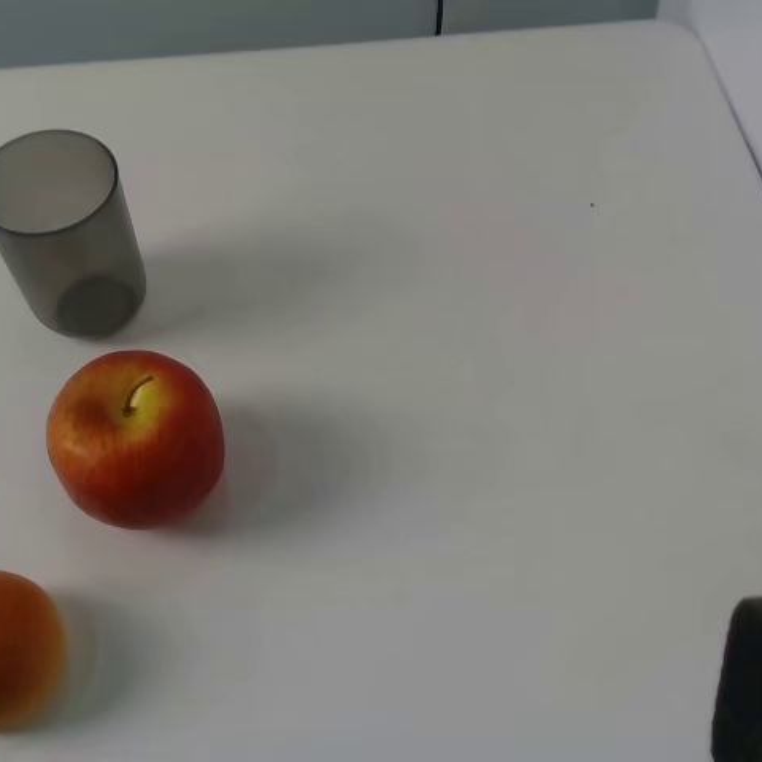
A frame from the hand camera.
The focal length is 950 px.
### If the image were rotated 90 degrees counterclockwise, would the apple be above or below the peach? Return JSON.
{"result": "above"}

### Could a small rightward step, from the camera's view, help line the gripper up with the apple? Return JSON.
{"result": "no"}

### Which side of the photo is the grey cup not on, right or left? Return JSON.
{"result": "right"}

### If a banner gradually covered the image from the bottom up, which of the apple or the peach would be hidden first? Return JSON.
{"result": "the peach"}

